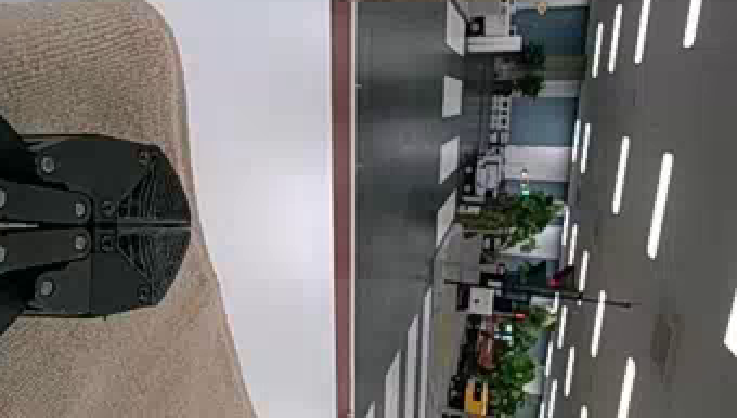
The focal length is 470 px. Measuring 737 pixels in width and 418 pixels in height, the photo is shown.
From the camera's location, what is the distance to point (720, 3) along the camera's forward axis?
4691mm

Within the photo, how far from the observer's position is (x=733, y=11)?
4369mm

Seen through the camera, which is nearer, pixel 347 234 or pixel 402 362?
pixel 347 234

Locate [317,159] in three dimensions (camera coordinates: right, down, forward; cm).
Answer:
(-5.3, -5.0, 48.0)

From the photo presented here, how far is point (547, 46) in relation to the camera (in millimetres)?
12945

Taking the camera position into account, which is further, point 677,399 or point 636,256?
point 636,256

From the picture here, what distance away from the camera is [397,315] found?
477.8 centimetres

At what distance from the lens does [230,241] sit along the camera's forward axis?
347mm

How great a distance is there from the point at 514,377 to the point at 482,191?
4222 mm

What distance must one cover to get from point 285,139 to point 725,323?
15.110ft

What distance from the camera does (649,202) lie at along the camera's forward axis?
629.8 cm

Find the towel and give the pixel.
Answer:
(92, 390)

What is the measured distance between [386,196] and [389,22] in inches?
55.21

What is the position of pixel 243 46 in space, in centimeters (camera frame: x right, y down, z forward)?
(-9.2, -11.9, 34.5)

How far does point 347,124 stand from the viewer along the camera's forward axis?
302.5 cm

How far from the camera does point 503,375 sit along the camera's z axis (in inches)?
401.46

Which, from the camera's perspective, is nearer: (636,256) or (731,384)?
(731,384)

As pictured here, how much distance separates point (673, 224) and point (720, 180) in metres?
1.161
